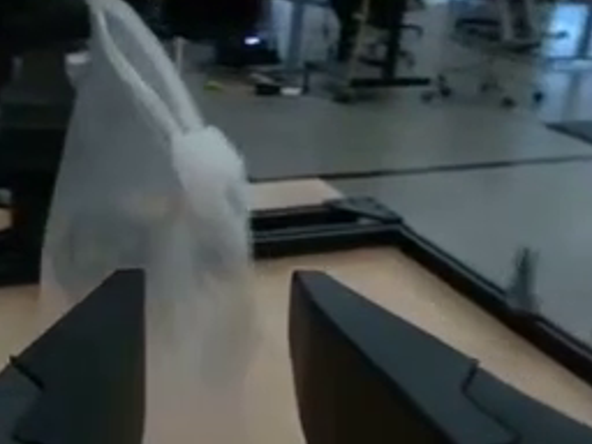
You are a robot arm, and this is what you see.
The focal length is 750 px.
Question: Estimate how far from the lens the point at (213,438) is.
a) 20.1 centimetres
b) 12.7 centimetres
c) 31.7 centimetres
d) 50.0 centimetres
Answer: d

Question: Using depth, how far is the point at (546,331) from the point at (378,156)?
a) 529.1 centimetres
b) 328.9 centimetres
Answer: b

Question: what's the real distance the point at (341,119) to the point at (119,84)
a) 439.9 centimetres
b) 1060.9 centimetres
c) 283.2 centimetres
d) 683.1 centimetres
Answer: a

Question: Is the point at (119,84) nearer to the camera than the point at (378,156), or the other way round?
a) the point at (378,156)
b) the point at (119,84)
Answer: b

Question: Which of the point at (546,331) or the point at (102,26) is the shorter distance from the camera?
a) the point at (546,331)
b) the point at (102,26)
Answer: b

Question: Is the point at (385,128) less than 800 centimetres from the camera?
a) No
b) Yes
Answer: b

